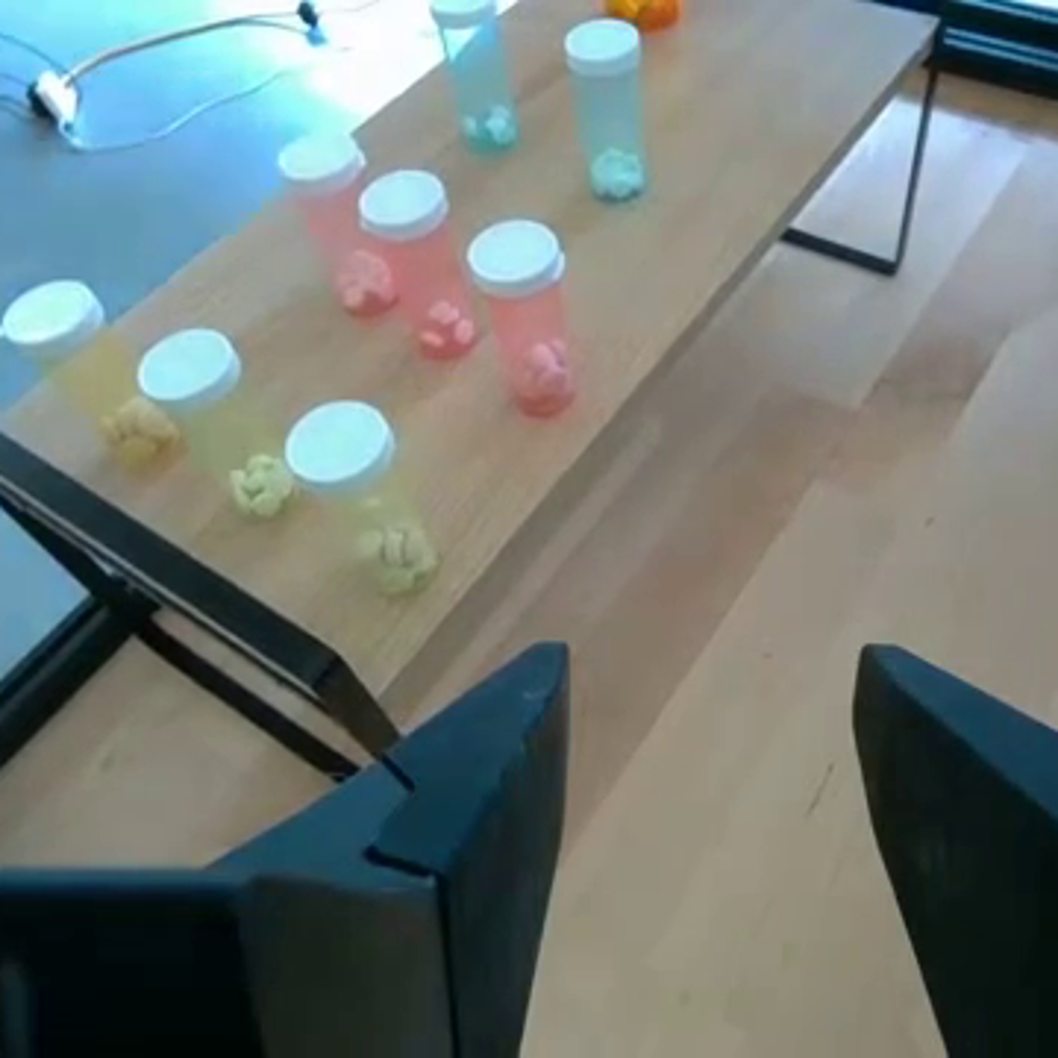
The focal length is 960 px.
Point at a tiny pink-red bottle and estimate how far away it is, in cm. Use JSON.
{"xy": [401, 201], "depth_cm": 30.4}
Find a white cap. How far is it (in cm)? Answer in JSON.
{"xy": [342, 445], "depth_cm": 25.4}
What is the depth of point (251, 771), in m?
0.415
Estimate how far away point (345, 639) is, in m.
0.280
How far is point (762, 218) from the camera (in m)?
0.384
